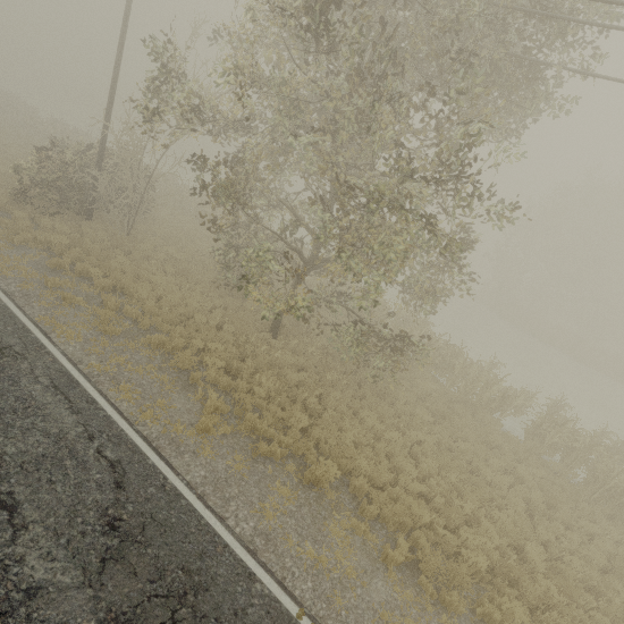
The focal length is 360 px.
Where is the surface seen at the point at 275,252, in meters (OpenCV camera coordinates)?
(-1.59, -2.46, 15.37)

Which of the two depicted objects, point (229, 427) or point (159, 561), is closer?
point (159, 561)

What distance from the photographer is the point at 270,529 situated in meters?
7.05

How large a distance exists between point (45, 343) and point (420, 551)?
10195mm

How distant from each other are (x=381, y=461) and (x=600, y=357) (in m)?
34.6

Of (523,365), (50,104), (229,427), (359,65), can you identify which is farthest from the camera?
(50,104)

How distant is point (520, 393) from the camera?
1656cm

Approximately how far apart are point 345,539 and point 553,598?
4.93m

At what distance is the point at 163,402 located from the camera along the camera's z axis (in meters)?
8.99

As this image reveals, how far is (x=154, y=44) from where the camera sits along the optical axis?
10.5 metres

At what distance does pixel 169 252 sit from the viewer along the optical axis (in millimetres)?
17661

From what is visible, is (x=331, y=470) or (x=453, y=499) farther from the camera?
(x=453, y=499)

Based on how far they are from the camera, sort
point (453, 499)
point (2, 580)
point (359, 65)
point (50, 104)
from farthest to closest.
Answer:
point (50, 104) > point (453, 499) > point (359, 65) > point (2, 580)

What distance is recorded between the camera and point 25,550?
16.3 ft

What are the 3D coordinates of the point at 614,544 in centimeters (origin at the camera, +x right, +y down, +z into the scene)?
(919, 711, 1131)

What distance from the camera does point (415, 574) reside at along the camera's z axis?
7.58 m

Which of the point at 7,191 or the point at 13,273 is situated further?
the point at 7,191

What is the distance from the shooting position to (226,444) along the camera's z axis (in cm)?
865

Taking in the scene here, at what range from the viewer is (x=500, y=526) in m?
9.91

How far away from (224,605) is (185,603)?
609mm

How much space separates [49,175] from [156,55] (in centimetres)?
993

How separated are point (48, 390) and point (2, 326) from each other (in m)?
2.78
